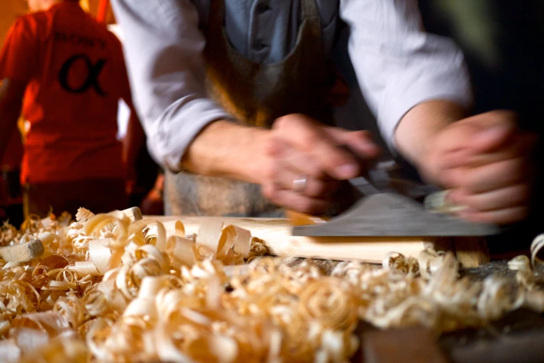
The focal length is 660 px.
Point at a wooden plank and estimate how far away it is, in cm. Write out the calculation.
Pixel: (313, 245)
Endpoints: (153, 218), (449, 247)
Apparent size = sqrt((449 - 153)**2 + (247 - 218)**2) = 297 px
Real size ~ 36.0 cm
Distance from the camera = focal length * real size / apparent size = 660 * 36.0 / 297 = 80.0 cm
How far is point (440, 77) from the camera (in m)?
0.985
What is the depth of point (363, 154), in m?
0.799
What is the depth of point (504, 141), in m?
0.739
